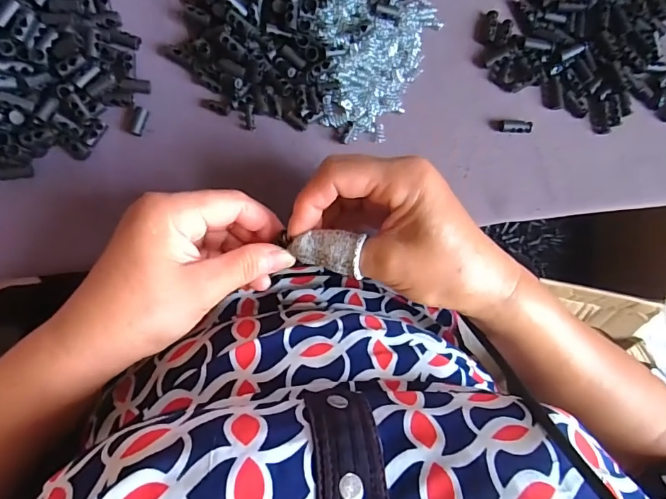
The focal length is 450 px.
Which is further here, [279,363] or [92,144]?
[92,144]

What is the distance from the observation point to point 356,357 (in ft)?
0.836

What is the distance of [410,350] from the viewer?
0.270 metres

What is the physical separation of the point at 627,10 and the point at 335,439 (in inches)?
15.05

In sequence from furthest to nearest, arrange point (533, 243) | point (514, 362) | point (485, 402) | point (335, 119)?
1. point (533, 243)
2. point (335, 119)
3. point (514, 362)
4. point (485, 402)

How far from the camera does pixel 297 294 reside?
0.319 metres

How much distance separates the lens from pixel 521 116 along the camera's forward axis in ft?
1.130

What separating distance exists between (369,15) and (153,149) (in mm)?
178

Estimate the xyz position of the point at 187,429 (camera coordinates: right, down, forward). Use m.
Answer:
(-0.060, 0.074, 0.185)

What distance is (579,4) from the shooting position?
344 millimetres

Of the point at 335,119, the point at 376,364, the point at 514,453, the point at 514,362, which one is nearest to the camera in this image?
the point at 514,453

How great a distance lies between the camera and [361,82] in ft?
1.039

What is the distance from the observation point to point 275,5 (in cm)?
30.3

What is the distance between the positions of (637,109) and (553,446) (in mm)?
289

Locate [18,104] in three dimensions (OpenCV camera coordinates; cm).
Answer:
(-19.2, -8.9, 27.6)

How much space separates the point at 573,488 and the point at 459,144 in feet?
0.788

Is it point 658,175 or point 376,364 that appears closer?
point 376,364

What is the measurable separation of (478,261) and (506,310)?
0.035 meters

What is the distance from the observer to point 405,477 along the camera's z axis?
185 mm

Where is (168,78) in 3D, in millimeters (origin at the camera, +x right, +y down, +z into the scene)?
(-112, -116, 306)

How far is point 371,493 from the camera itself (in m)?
0.178

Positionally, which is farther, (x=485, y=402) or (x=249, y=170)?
(x=249, y=170)

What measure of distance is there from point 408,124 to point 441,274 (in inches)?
5.61
